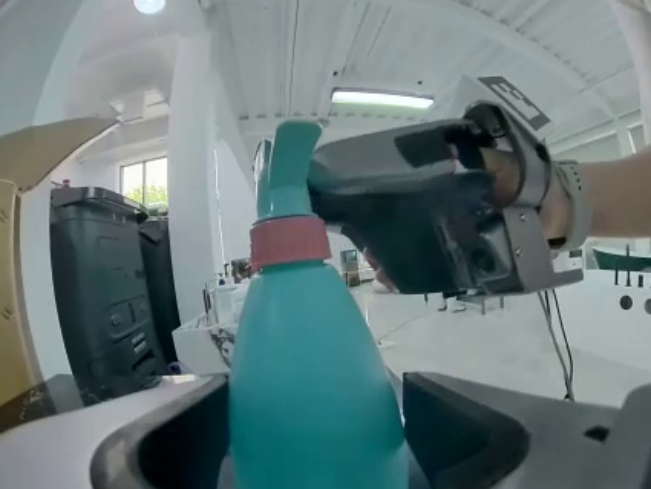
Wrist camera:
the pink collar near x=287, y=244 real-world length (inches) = 1.4
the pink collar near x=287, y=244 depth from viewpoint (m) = 0.103
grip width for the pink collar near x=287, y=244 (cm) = 2.1
